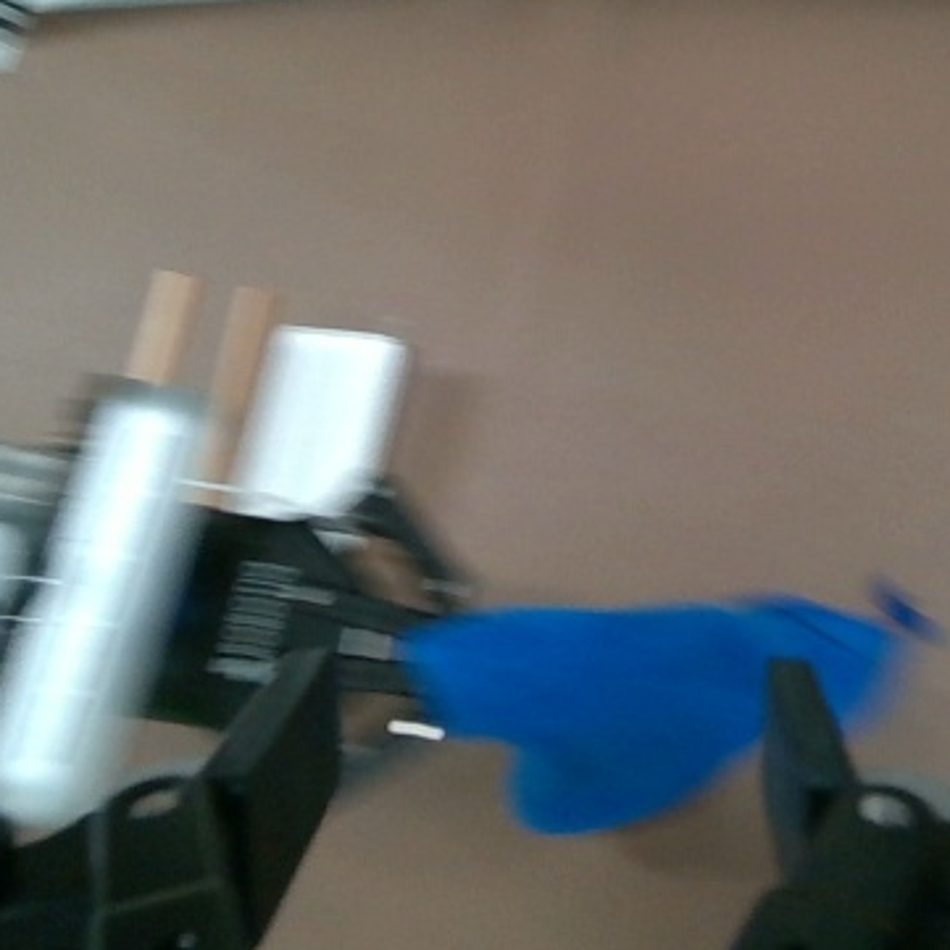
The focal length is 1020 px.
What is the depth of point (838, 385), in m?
0.562
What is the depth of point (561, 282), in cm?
66.7
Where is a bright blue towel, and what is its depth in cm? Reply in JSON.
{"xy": [625, 706], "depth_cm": 22.0}
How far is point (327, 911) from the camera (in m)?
0.601
